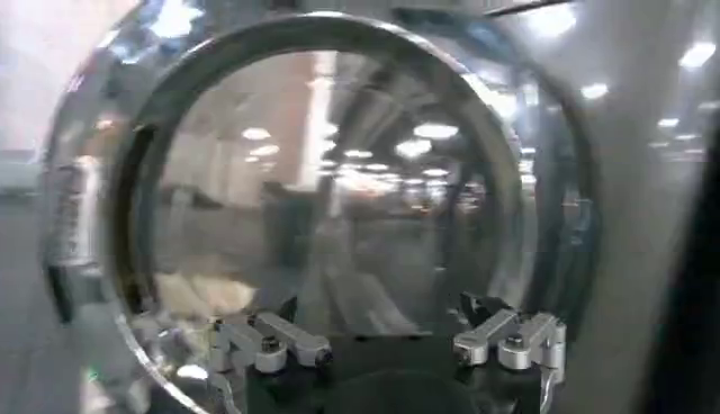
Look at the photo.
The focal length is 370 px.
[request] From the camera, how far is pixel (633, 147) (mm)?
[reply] Roughly 403 mm from the viewpoint.
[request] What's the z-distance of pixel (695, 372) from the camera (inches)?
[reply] The camera is 14.4 in from pixel (695, 372).
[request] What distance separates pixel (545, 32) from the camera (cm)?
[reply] The depth is 45.7 cm.
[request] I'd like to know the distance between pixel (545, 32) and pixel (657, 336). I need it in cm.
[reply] About 37.1 cm apart.
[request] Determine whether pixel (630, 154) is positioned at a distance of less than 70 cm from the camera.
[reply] yes
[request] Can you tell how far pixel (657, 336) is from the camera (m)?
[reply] Estimated at 0.388 m.
